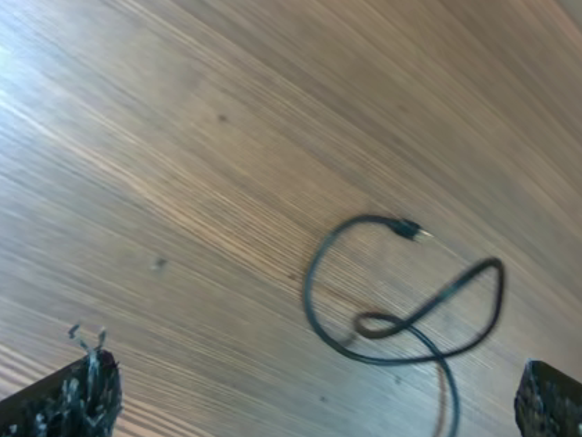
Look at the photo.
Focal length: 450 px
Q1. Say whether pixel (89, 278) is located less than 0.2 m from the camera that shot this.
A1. no

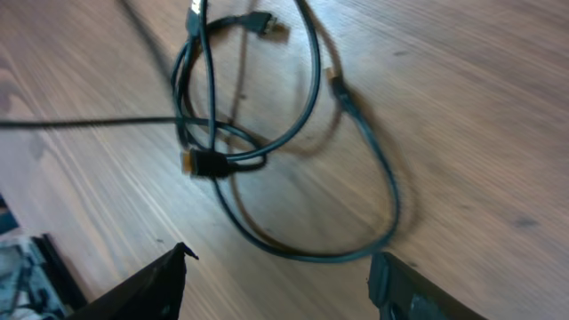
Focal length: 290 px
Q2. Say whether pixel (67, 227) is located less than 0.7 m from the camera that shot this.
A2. yes

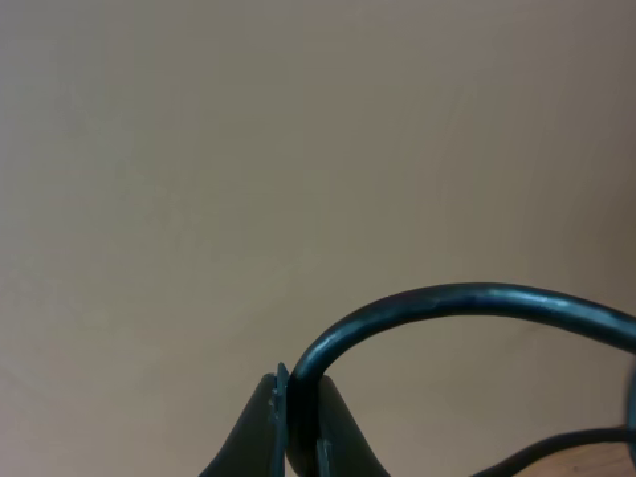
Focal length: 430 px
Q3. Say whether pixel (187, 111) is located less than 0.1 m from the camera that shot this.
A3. no

